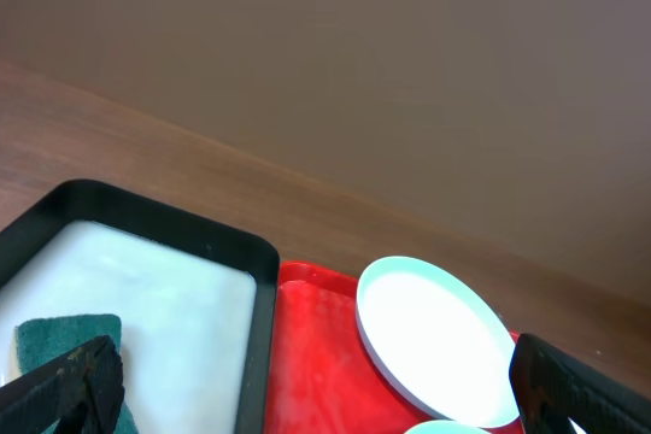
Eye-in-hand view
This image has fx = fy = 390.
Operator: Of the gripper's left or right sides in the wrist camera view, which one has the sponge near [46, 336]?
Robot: left
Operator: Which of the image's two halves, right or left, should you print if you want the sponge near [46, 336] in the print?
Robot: left
